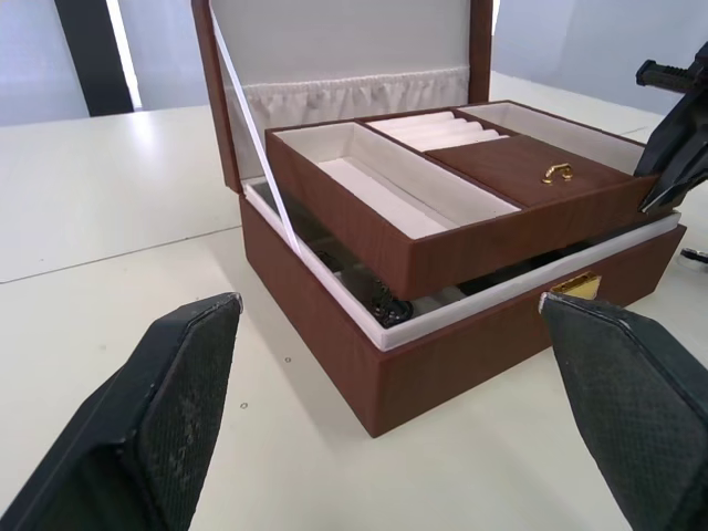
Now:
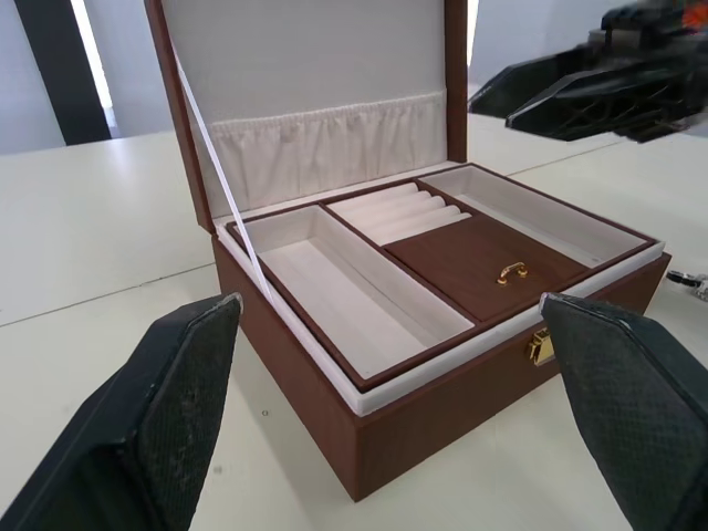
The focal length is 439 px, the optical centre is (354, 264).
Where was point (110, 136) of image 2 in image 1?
[135, 111]
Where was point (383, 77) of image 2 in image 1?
[408, 49]
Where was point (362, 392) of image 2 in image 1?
[386, 327]
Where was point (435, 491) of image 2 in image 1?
[449, 432]
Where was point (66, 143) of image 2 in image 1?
[91, 115]
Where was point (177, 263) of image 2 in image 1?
[202, 226]
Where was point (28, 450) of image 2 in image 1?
[68, 382]
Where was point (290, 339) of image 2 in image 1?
[316, 284]
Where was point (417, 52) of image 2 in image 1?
[442, 26]
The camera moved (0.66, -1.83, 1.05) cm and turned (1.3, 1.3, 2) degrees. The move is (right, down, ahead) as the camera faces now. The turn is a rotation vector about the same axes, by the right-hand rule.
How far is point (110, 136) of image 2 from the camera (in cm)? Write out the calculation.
Match in image 1: (135, 111)
Lens distortion: small
With the camera's turn undone = (135, 111) rotated by (-1.3, -1.3, -2) degrees = (119, 128)
Disparity in x = 119 - 110 = 9 px, too small to triangulate
Depth ~ 73.1 cm
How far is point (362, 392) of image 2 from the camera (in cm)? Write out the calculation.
Match in image 1: (386, 327)
Lens distortion: small
With the camera's turn undone = (386, 327) rotated by (-1.3, -1.3, -2) degrees = (378, 336)
Disparity in y = 336 - 392 = -56 px
Pixels from centre = 336 - 264 = 72 px
Depth = (focal length * move down - pixels from centre * move ahead) / disparity = (439 * (-1.83) - 72 * 1.05) / (-56) = (-803.37 - 75.6) / (-56) = -878.97 / (-56) = 15.7 cm
